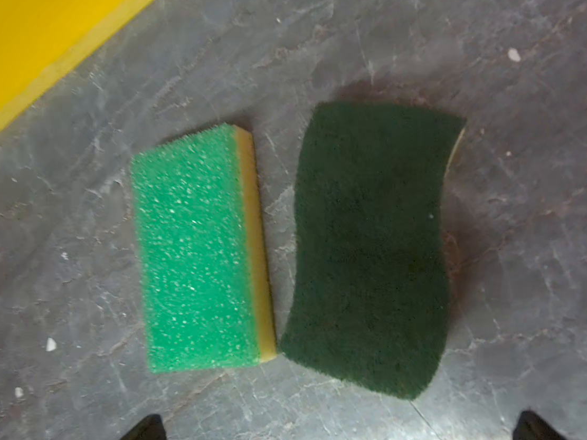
**If every pixel's x were replaced by width minus x, which side would the bright green sponge @ <198, 250> land on, left or right?**
Right

**Using only one horizontal arrow key, which one, left or right, walks a crosshair from the dark green wavy sponge @ <369, 250> onto the bright green sponge @ <198, 250>?**
Left

